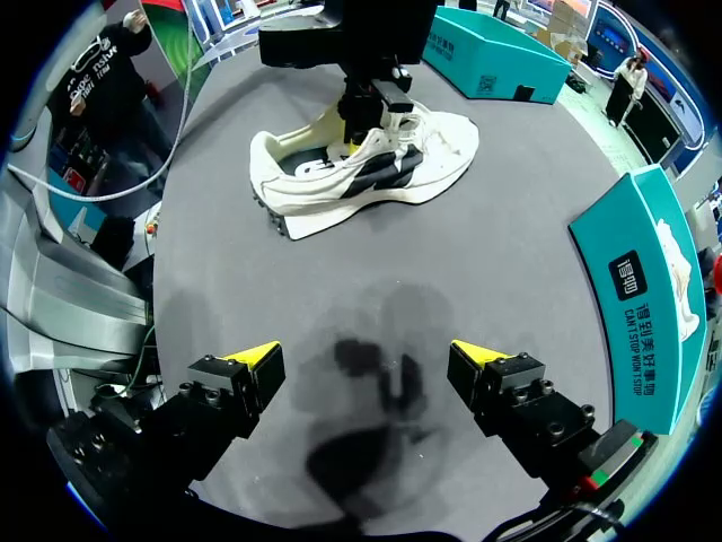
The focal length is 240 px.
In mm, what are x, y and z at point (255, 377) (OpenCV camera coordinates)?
(-41, 44, 75)

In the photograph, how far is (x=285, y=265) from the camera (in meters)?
0.263

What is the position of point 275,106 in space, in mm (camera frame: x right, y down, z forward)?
(-178, -302, 377)

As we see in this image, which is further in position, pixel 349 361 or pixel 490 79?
pixel 490 79

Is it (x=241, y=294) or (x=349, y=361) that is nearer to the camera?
(x=349, y=361)

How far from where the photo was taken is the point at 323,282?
0.833 ft

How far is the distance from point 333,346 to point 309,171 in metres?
0.189

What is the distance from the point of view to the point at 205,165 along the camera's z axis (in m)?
0.336

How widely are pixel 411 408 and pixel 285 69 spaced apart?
730 mm

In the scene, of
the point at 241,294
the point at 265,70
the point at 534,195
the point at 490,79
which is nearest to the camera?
the point at 241,294

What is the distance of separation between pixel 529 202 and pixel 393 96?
0.264 m

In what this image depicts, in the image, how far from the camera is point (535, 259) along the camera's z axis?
24.8 centimetres

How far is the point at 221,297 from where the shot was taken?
25.3cm

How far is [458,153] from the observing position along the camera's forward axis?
0.822ft

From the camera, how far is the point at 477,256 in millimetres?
255

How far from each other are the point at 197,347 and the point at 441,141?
0.387 m

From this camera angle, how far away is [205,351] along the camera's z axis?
230mm

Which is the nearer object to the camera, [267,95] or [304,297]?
[304,297]

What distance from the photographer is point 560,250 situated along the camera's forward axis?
9.83 inches

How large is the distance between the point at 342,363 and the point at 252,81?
0.665 m

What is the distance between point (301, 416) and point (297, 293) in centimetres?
13.6

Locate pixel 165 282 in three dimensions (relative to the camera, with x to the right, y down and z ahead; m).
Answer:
(-0.301, 0.034, 0.263)

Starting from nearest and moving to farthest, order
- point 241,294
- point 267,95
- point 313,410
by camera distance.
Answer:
point 313,410 < point 241,294 < point 267,95
